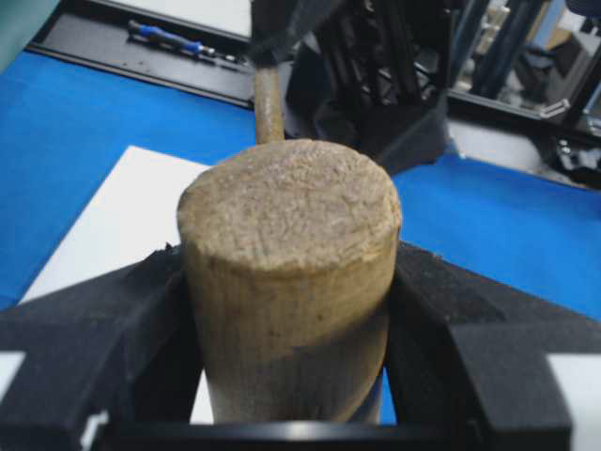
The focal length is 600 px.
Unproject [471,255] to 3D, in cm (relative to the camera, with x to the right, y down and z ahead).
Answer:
(17.3, 3.1, 57.1)

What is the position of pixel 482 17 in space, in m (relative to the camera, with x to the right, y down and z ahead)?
(0.530, -0.565, 1.646)

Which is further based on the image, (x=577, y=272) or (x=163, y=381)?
(x=577, y=272)

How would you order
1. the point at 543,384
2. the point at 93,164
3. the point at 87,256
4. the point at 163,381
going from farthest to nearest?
the point at 93,164 → the point at 87,256 → the point at 163,381 → the point at 543,384

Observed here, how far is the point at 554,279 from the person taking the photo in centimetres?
57.1

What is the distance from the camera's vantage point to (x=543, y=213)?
65.2 centimetres

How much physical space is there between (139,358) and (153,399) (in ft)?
0.055

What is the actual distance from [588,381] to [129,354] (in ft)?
0.210

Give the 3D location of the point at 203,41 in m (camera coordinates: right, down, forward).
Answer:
(-0.116, -0.241, 0.800)

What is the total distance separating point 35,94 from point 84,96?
48 millimetres

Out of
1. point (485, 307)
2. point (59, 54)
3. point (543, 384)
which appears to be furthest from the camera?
point (59, 54)

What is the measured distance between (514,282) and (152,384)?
504 mm

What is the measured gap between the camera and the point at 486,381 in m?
0.074

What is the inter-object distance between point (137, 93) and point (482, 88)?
1370 millimetres

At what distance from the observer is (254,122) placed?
2.168ft

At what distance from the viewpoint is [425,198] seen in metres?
0.625

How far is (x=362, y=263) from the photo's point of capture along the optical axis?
9.9cm

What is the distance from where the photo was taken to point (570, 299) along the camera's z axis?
55.4 cm

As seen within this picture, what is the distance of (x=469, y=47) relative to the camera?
170.3 cm

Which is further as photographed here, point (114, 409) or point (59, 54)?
point (59, 54)

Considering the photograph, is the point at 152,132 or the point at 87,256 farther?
the point at 152,132

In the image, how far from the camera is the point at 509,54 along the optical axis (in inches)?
66.75

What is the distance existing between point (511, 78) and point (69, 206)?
2460 mm
